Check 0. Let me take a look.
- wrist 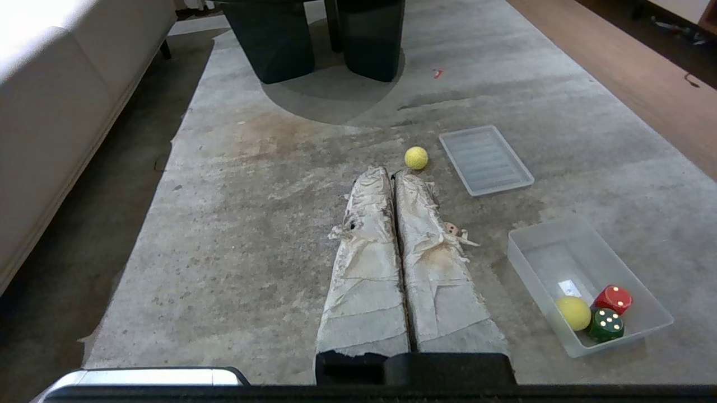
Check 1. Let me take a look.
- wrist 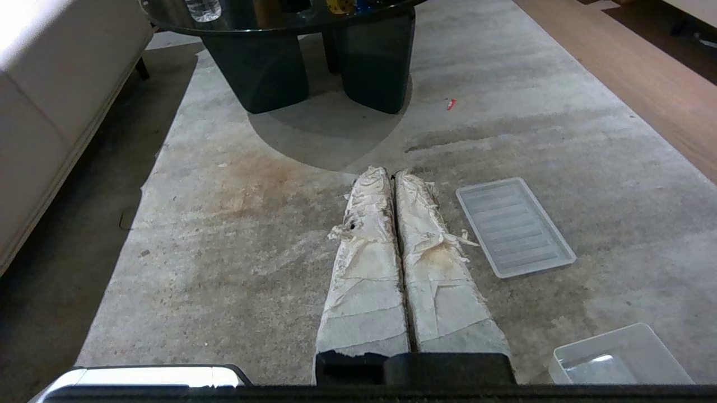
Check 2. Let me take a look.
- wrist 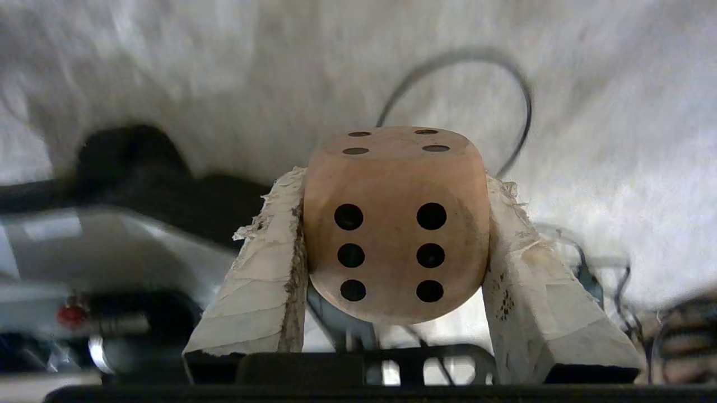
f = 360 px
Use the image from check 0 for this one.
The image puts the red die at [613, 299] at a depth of 67.6 cm.
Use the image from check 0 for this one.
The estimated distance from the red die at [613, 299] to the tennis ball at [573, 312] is 8.7 cm.
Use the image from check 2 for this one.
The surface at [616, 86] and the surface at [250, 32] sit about 48.1 cm from each other.
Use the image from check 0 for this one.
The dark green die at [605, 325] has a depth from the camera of 64.5 cm.
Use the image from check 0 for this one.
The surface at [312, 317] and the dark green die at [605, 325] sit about 56.2 cm from each other.
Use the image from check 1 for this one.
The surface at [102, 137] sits 130.3 cm from the camera.
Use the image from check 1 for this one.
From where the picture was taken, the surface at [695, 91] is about 112.1 cm away.
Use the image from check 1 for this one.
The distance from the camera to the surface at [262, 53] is 111.4 cm.
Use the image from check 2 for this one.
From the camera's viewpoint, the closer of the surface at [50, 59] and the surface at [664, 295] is the surface at [50, 59].
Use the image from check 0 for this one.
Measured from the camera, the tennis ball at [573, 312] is 66.4 cm away.
